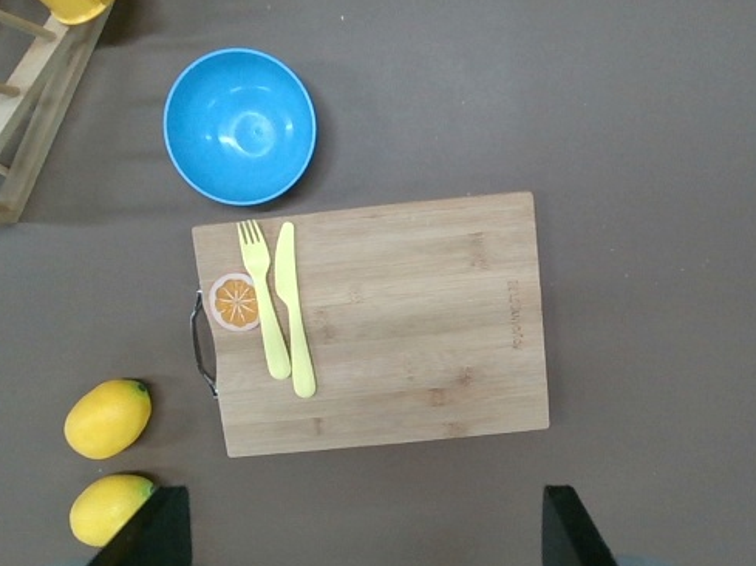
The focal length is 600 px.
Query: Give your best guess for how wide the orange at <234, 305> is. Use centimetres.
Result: 4.6
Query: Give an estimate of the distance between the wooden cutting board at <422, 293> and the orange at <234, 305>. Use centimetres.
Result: 18.4
